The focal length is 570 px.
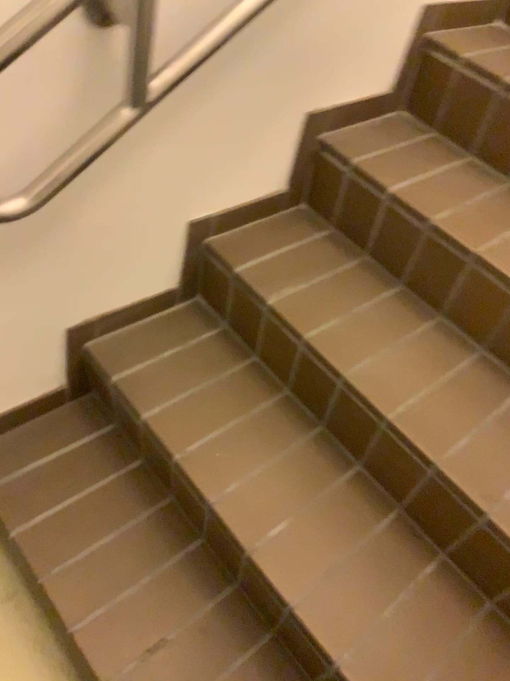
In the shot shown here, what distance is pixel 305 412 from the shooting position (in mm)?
1179

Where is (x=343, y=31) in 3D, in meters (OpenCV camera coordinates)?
(0.16, -0.56, 1.04)

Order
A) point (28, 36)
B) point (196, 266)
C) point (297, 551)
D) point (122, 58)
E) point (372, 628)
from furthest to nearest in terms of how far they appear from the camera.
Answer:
point (196, 266) > point (297, 551) > point (372, 628) > point (122, 58) > point (28, 36)

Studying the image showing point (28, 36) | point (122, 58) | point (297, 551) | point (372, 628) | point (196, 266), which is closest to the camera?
point (28, 36)

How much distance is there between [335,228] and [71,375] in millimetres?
664

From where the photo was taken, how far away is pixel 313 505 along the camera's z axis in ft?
3.43

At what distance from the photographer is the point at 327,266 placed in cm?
123

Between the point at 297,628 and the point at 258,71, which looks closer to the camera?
the point at 297,628

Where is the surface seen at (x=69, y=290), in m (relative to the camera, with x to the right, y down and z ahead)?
(-0.34, -0.09, 1.05)

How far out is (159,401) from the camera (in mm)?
1127

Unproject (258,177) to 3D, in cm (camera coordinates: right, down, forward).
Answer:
(1, -34, 118)

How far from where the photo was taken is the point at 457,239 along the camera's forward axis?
109 centimetres

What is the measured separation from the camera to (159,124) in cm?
95

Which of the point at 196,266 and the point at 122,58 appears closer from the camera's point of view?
the point at 122,58

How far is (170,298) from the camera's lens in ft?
4.20

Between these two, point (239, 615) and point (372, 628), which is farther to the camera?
point (239, 615)

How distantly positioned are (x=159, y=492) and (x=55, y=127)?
0.73m

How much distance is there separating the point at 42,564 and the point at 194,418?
39cm

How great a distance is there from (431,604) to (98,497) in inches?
25.6

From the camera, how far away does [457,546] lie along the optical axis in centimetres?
98

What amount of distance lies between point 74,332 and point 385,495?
684mm

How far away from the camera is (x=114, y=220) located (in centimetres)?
101

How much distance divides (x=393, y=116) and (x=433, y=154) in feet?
0.45
